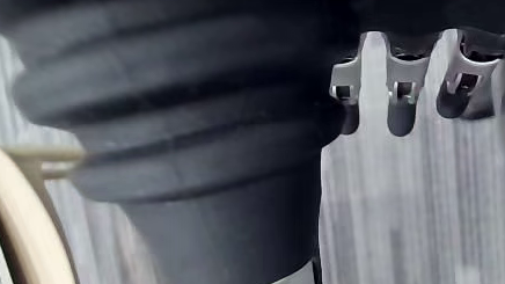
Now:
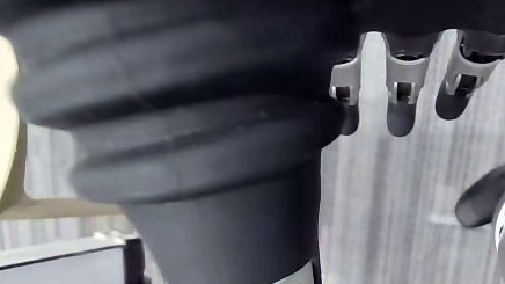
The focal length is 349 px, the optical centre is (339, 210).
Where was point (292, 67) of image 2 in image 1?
on the gripper
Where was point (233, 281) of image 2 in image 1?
on the gripper
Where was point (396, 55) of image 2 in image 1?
on the gripper
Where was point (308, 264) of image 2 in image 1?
on the gripper
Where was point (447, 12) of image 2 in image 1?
on the gripper
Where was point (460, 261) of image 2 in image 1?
out of view
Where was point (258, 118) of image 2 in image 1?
on the gripper
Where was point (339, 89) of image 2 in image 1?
on the gripper
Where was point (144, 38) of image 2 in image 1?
on the gripper
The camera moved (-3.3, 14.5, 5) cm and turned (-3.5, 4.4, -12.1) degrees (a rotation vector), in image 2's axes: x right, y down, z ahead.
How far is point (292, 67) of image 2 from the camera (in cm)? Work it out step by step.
Match in image 1: it moves with the camera, so can't triangulate
Depth by eye ~ 5.1 cm
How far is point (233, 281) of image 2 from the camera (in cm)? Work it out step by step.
Match in image 1: it moves with the camera, so can't triangulate
Depth by eye ~ 5.8 cm
